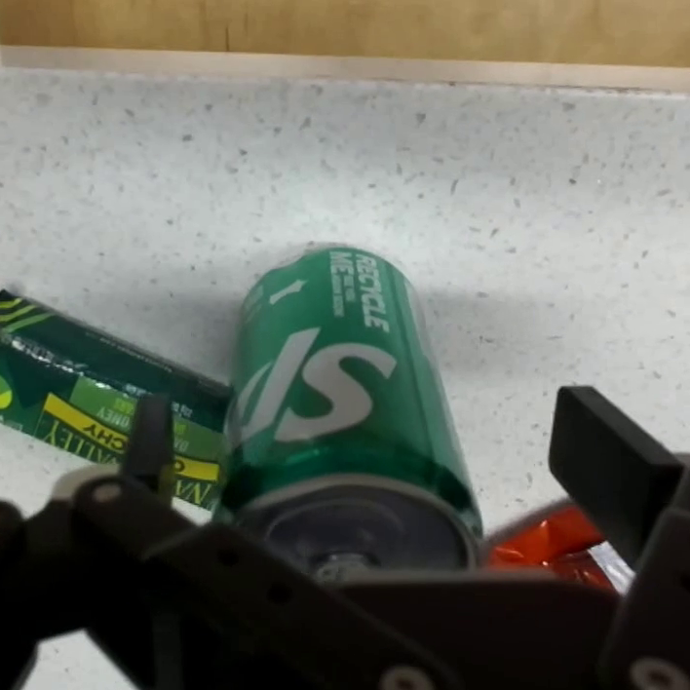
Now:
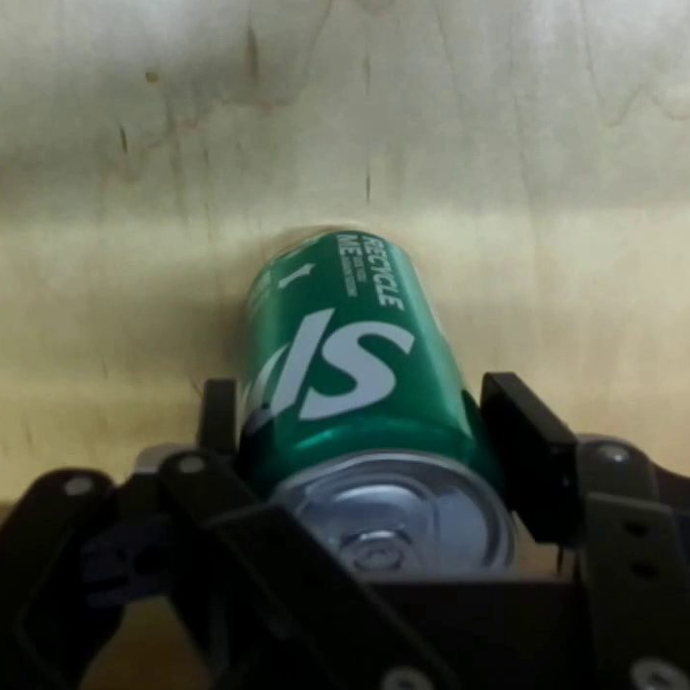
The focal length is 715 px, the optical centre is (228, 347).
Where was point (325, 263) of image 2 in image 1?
moved
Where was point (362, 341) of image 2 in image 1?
moved
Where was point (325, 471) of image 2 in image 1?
moved
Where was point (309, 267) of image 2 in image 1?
moved
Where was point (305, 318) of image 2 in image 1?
moved
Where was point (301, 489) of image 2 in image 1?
moved
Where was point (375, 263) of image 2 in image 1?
moved
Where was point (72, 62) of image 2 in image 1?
out of view
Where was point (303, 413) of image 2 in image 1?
moved
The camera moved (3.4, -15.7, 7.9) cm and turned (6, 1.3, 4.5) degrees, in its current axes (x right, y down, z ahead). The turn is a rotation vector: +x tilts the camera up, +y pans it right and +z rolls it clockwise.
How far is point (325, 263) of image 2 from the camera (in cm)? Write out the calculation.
Match in image 1: it moved, so can't triangulate
Estimated depth ≈ 18.9 cm
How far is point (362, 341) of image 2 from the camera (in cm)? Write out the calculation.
Match in image 1: it moved, so can't triangulate
Estimated depth ≈ 15.6 cm
